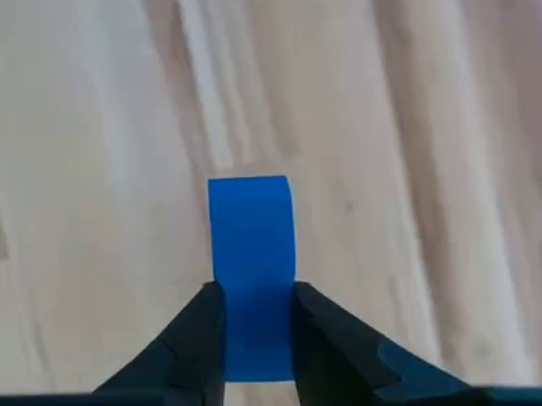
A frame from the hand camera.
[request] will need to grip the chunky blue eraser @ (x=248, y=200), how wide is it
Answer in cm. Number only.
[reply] 1.7
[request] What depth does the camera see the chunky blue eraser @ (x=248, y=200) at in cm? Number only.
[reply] 10.1
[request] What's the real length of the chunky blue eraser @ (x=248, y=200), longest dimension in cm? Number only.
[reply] 4.6
